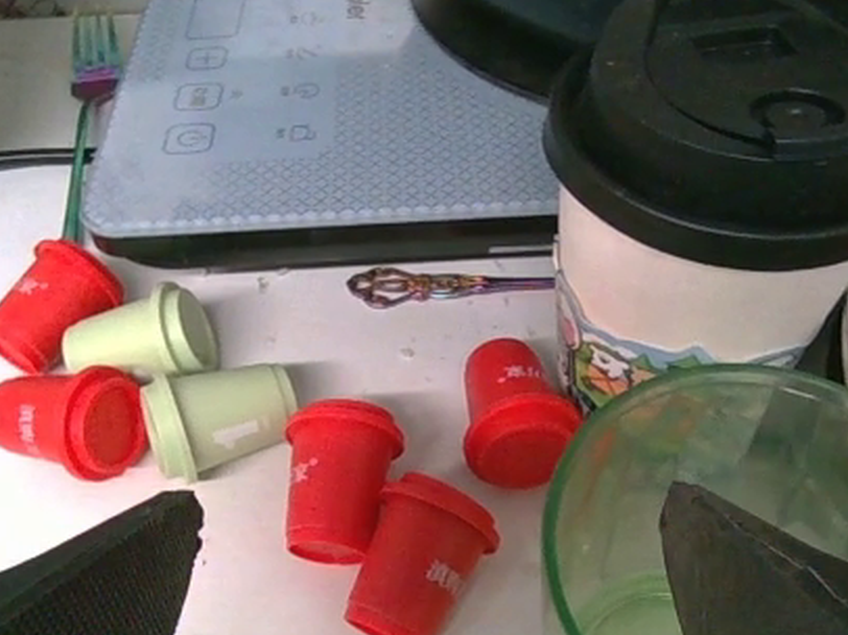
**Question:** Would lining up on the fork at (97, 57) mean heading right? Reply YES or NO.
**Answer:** NO

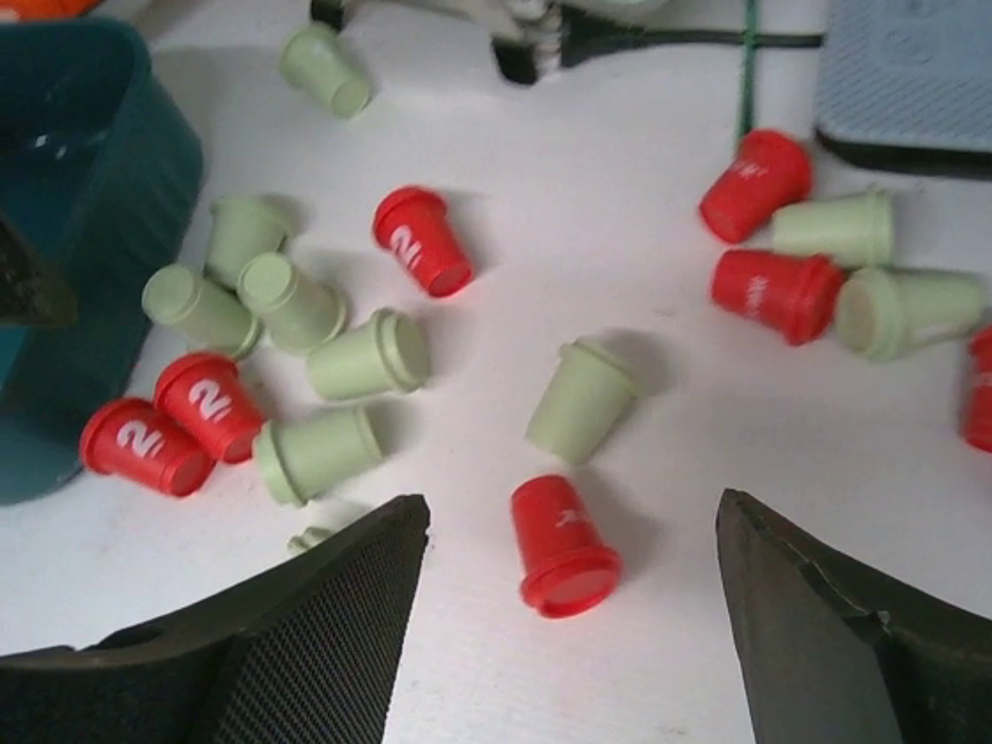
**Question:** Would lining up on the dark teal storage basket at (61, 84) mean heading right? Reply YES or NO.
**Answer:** NO

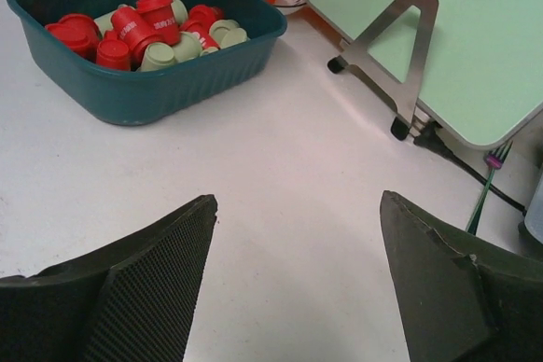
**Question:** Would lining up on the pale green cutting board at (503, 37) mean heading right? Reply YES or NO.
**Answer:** YES

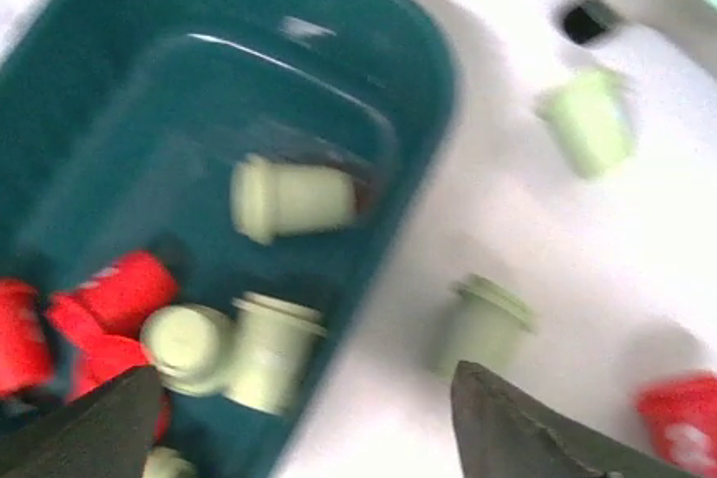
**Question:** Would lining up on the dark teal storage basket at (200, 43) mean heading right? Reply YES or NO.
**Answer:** NO

